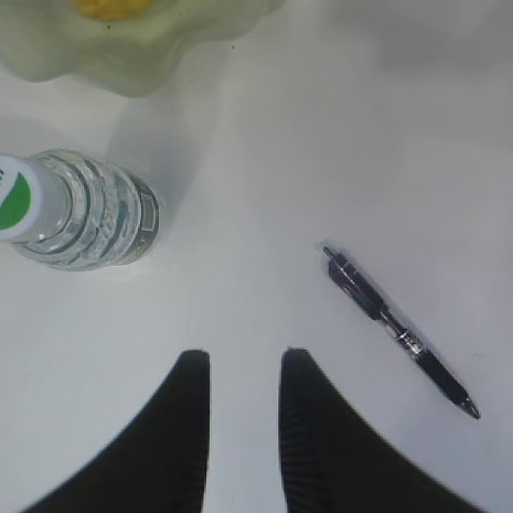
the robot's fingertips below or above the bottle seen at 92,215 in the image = below
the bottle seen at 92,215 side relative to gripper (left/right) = left
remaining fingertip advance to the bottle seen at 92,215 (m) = 0.120
